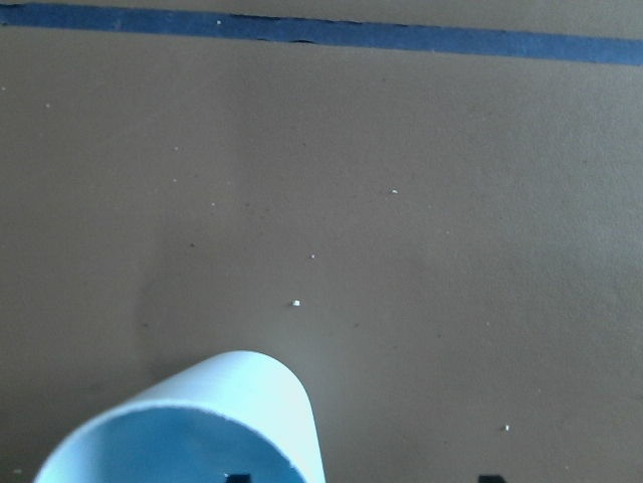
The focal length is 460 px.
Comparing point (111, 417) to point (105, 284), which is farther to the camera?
point (105, 284)

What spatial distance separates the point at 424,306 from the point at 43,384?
164 millimetres

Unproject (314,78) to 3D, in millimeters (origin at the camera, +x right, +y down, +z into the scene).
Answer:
(-3, -65, 189)

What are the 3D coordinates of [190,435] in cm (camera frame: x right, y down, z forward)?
(-5.5, 8.1, 19.3)

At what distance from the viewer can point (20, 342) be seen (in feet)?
0.646

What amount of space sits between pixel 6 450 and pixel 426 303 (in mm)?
190

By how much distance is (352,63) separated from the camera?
0.616ft

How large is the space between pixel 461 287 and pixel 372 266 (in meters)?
0.038

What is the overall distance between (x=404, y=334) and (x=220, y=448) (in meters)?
0.090

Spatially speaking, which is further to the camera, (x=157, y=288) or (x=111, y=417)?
(x=157, y=288)

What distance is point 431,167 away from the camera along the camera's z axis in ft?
0.618

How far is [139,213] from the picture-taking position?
193 mm

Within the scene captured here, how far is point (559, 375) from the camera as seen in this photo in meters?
0.191

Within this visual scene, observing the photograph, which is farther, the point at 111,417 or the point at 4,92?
the point at 4,92

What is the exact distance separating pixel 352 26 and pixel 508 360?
150mm

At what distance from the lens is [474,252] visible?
0.189 m

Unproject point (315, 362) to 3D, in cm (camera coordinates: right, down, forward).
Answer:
(-0.3, 5.1, 19.3)

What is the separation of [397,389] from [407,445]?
0.078 feet

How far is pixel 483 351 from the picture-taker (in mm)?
191

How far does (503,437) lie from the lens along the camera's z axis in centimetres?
19.2

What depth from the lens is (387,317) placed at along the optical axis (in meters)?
0.192
